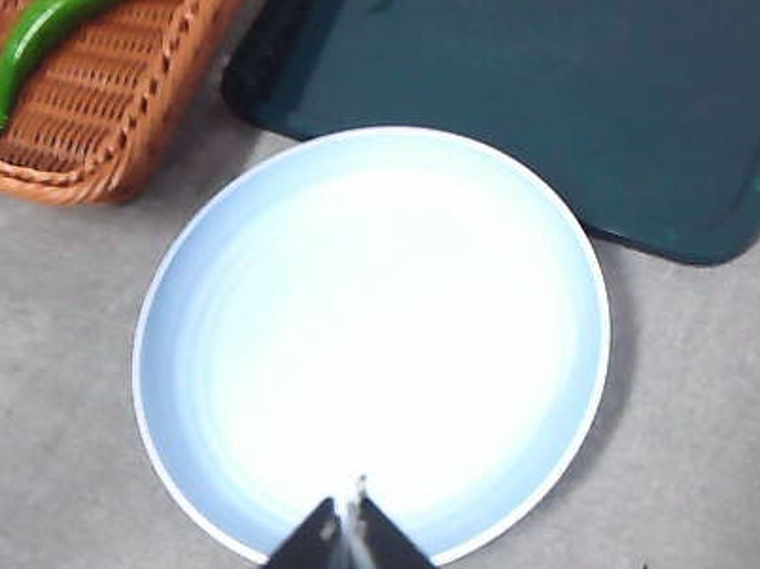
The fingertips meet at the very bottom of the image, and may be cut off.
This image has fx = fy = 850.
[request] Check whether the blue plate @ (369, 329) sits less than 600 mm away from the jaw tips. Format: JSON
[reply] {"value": true}
